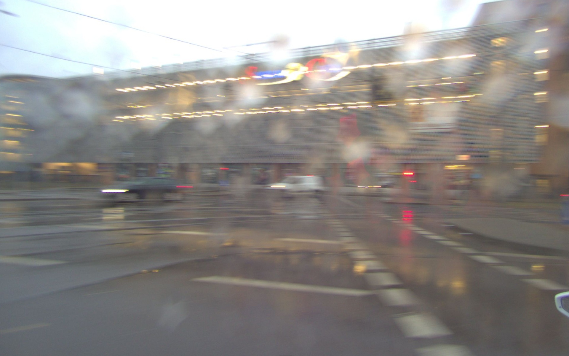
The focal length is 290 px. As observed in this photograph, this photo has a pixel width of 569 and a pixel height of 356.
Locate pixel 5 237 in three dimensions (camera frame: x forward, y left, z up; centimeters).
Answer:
(619, 597, -117)

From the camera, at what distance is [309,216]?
25296 millimetres

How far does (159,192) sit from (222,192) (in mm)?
9231

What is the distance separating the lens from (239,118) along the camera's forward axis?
175 ft

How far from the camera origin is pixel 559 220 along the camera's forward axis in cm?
693

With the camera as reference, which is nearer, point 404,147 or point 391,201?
point 391,201

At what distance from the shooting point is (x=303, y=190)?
2507 cm

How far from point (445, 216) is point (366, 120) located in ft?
123

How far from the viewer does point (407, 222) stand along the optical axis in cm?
992

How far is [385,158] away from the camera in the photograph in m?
45.4

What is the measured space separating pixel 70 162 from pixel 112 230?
250 feet

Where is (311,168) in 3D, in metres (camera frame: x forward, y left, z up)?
(49.75, -4.14, 1.91)

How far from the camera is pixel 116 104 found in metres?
61.9

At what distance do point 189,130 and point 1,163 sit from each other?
53.9 meters

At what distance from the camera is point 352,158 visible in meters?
45.0

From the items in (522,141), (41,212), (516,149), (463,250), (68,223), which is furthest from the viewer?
(516,149)

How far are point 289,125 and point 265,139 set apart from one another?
492 cm

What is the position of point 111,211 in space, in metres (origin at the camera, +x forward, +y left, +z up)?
(11.20, 6.73, -1.17)

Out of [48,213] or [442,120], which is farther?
[442,120]

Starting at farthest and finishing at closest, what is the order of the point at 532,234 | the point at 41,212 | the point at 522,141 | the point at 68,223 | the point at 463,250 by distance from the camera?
the point at 522,141
the point at 463,250
the point at 41,212
the point at 68,223
the point at 532,234

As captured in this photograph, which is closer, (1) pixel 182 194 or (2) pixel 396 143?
(1) pixel 182 194

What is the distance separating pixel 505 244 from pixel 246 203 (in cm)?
2192

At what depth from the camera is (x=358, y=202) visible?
47.1 meters
